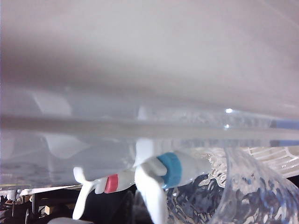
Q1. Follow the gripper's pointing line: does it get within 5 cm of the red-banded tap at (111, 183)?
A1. No.

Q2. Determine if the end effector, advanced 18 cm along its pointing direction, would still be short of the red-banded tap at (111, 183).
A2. No.

